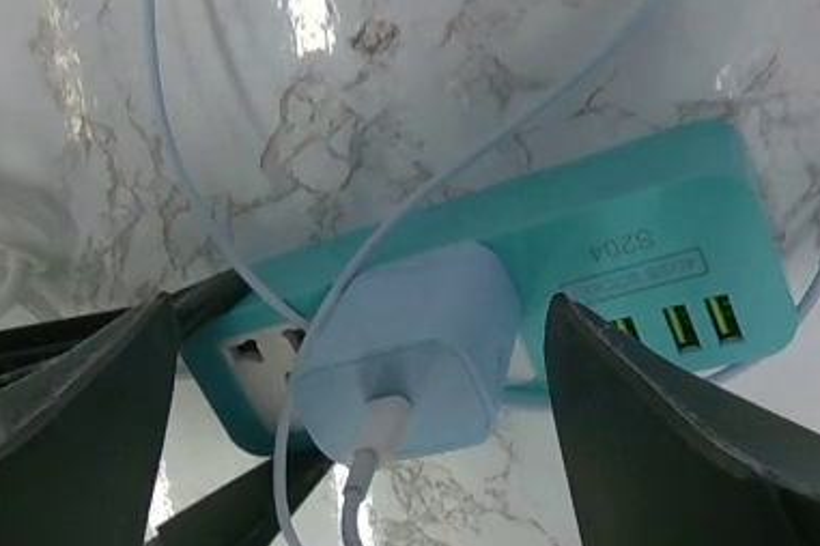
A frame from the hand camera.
I'd like to know the width of the plug seen at (422,329). Answer in mm. 51 millimetres.
